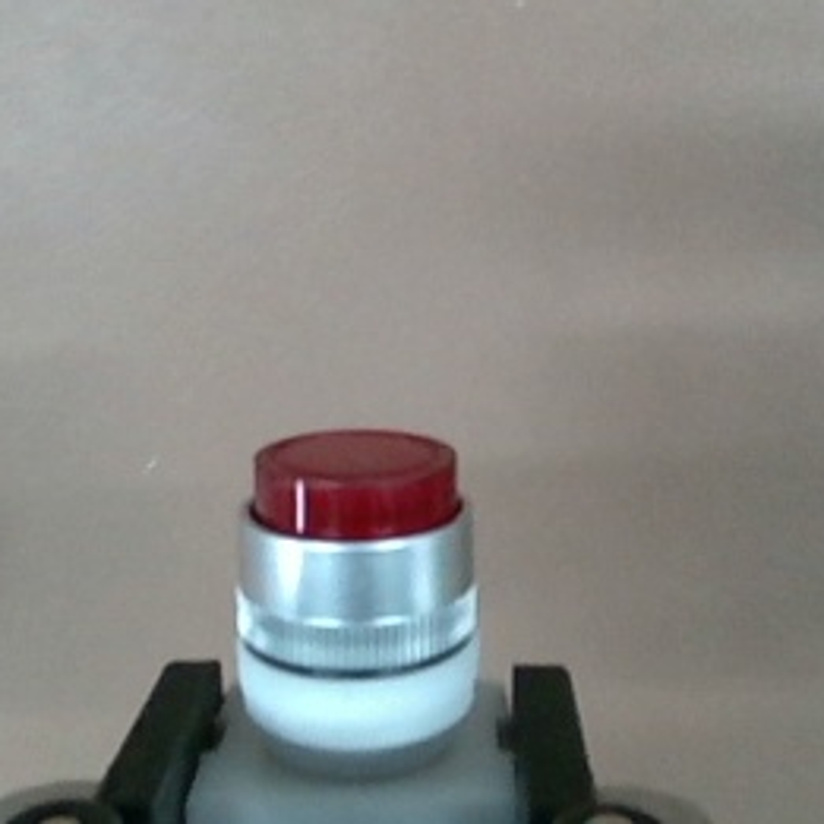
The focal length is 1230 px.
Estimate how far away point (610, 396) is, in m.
0.288
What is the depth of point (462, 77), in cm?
27.7
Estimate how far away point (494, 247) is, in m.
0.283
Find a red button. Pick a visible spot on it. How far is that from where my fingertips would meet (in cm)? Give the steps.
Where the fingertips would meet: at (362, 776), depth ~ 16.4 cm
Red button: at (342, 487), depth ~ 13.2 cm
Ahead = object depth - fingertip depth = 13.2 - 16.4 = -3.2 cm
Right of the fingertips ~ 0.0 cm
Down from the fingertips ~ -4.3 cm
Distance = sqrt(ahead**2 + right**2 + down**2) = sqrt((-3.2)**2 + 0.0**2 + (-4.3)**2) = 5.4 cm
